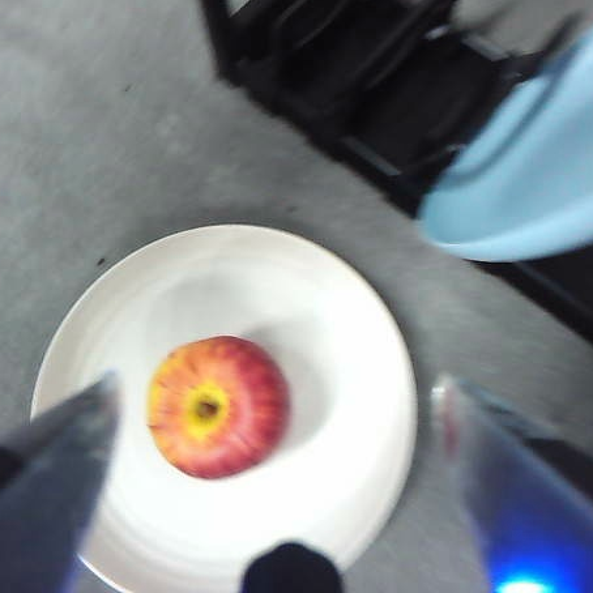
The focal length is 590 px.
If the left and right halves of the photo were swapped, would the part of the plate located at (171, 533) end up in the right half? yes
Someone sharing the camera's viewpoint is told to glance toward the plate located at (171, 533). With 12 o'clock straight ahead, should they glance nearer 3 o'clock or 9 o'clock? 9 o'clock
